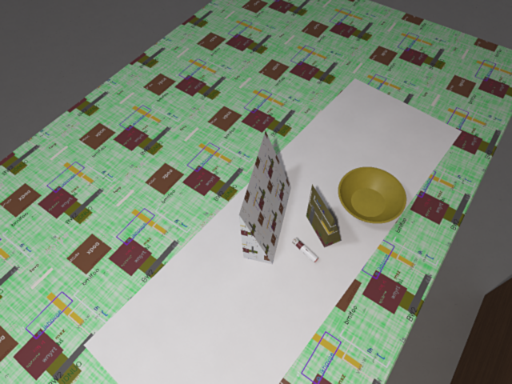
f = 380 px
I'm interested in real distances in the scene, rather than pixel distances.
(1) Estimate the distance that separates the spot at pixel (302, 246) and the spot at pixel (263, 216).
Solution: 8.2 cm
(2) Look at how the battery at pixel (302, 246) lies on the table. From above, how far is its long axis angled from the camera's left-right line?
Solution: 48°
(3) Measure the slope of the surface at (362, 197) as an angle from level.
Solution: 0°
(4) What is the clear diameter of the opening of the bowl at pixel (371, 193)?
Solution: 9.5 cm
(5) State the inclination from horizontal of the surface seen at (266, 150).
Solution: 71°
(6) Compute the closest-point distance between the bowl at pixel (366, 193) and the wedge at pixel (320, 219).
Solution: 2.7 cm
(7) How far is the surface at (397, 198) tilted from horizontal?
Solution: 49°
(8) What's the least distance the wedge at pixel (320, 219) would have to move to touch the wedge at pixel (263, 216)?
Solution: 3.2 cm
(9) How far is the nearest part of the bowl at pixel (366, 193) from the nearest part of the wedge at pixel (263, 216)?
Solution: 7.7 cm
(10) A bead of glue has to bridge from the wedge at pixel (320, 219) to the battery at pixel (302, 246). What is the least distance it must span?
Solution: 2.0 cm
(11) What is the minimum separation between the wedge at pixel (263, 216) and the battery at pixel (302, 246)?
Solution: 2.1 cm
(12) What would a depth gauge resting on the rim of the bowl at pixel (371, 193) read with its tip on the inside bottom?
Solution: 2.4 cm
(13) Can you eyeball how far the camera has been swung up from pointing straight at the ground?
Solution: 33°
